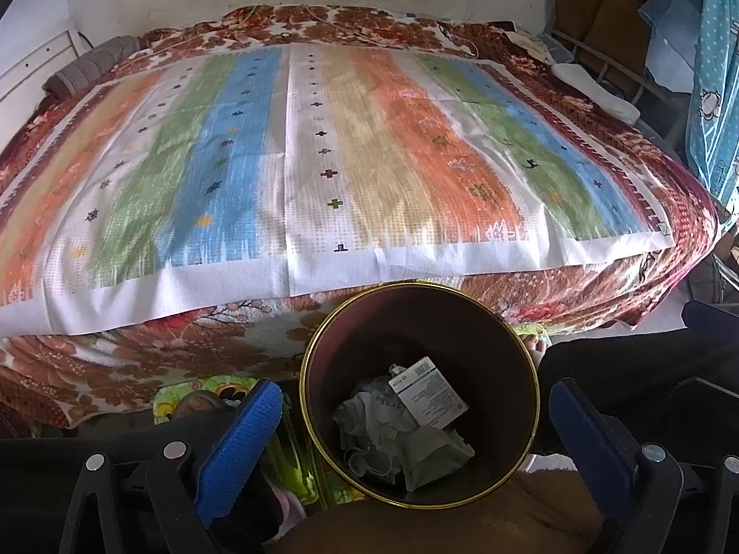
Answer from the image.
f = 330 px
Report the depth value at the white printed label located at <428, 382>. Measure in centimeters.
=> 45.6 cm
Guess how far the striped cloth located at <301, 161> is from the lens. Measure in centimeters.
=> 38.3 cm
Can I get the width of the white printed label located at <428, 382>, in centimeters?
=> 6.9 cm
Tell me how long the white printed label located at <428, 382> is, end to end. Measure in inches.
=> 3.9 in
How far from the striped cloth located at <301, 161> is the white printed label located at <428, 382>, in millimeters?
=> 344 mm
